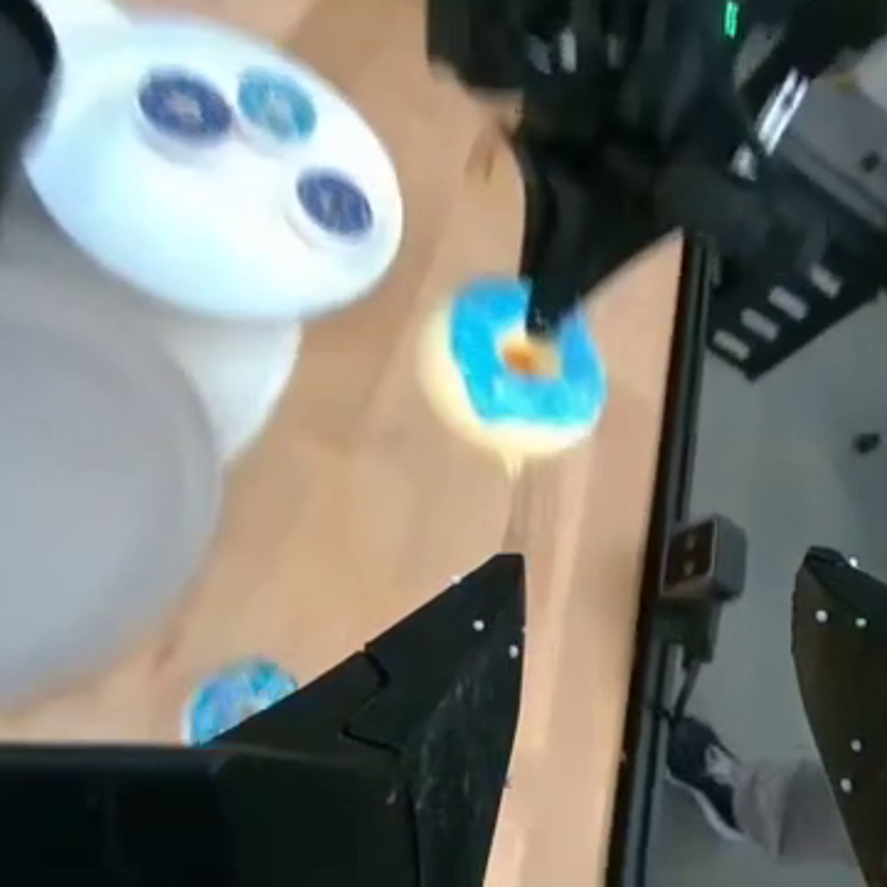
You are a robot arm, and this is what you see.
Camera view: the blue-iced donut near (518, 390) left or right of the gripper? left
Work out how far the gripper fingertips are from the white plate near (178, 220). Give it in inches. 15.9
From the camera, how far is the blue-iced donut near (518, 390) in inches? 12.3
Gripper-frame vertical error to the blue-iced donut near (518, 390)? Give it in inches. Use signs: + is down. 1.1
